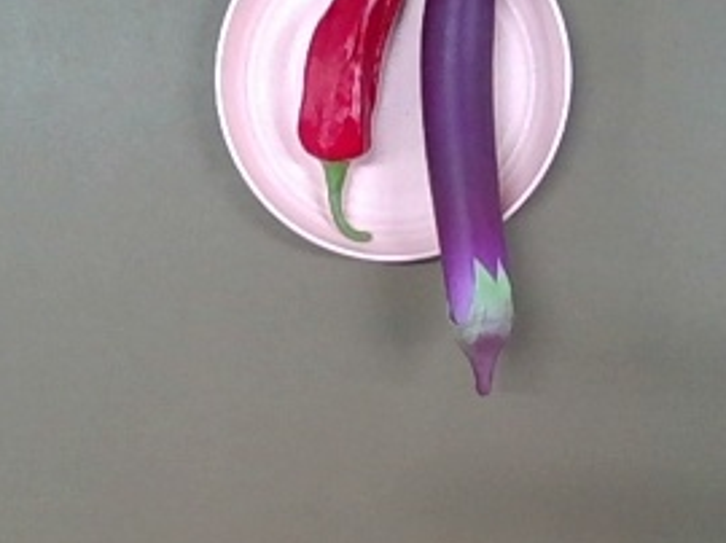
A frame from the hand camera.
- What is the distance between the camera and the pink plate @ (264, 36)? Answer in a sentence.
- The range from the camera to the pink plate @ (264, 36) is 605 millimeters.
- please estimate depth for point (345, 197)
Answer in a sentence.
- From the viewpoint of this photo, point (345, 197) is 621 millimeters away.
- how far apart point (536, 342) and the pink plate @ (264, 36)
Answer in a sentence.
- The 3D distance between point (536, 342) and the pink plate @ (264, 36) comes to 239 millimeters.
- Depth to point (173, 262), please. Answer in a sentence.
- The z-distance from the camera to point (173, 262) is 629 millimeters.
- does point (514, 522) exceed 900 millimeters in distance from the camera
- no
